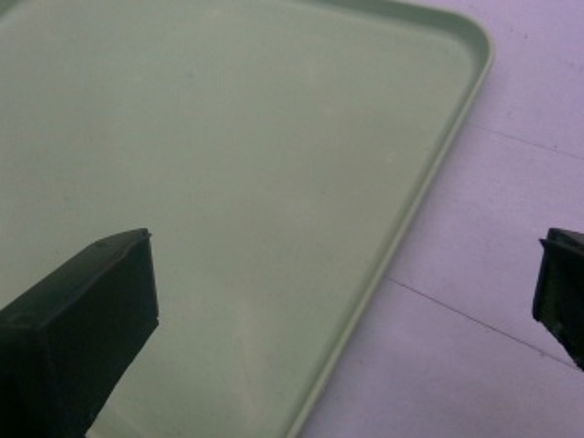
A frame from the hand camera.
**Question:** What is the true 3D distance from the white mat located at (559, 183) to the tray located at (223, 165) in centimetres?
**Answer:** 16.8 cm

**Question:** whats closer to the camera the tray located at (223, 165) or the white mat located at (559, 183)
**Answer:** the white mat

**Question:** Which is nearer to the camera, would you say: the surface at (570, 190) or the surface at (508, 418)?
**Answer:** the surface at (508, 418)

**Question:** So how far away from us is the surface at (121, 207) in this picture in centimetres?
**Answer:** 22.1 cm

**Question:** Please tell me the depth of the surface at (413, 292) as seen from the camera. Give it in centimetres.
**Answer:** 17.0 cm

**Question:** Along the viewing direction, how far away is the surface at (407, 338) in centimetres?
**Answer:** 16.3 cm

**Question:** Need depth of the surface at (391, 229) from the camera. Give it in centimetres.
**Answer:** 18.3 cm

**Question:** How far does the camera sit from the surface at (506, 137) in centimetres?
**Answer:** 19.6 cm

